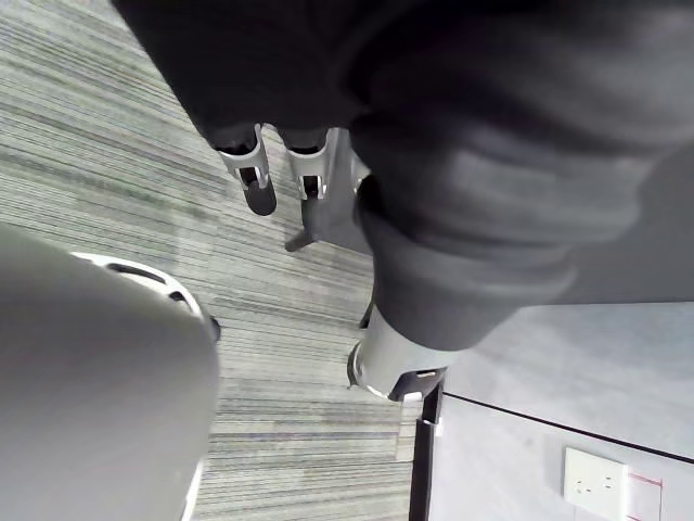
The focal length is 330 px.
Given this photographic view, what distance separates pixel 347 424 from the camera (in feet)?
2.303

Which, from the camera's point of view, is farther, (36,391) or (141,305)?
(141,305)

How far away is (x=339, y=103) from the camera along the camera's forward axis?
0.244 feet

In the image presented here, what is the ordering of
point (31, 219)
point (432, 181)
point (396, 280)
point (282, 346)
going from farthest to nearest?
point (282, 346)
point (31, 219)
point (396, 280)
point (432, 181)

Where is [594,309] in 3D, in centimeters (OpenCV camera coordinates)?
(43.5, 6.5, 60.1)

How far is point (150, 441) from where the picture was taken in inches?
3.79

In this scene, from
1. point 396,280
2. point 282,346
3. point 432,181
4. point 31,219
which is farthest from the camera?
point 282,346

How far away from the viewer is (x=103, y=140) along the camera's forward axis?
19.33 inches

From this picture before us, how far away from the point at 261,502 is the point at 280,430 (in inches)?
4.76

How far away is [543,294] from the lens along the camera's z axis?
0.293ft

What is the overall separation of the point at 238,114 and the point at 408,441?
2.709ft

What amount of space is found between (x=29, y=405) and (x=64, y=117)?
58.3cm

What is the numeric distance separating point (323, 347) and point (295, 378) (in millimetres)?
80

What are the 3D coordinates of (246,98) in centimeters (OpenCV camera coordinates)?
(-2.7, -4.4, 8.3)

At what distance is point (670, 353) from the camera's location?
0.502 metres

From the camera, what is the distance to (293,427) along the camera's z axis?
2.093 feet

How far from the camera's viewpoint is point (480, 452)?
73.1 centimetres

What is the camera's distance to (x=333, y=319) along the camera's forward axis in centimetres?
68.9

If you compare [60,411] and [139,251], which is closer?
[60,411]

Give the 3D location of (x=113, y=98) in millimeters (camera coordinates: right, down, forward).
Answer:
(-365, -265, 498)

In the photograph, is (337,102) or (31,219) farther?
(31,219)

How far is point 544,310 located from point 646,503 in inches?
12.94

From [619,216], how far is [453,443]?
2.821 feet
